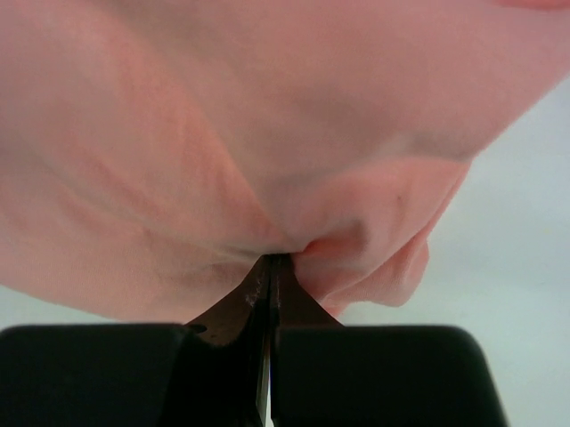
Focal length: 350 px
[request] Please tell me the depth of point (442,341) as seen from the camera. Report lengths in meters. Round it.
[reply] 0.03 m
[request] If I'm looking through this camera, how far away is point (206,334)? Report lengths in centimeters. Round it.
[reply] 7 cm
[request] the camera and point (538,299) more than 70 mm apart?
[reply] yep
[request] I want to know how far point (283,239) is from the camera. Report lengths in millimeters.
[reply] 137 mm
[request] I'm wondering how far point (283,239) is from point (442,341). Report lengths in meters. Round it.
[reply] 0.11 m
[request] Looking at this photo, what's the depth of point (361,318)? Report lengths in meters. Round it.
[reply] 0.18 m
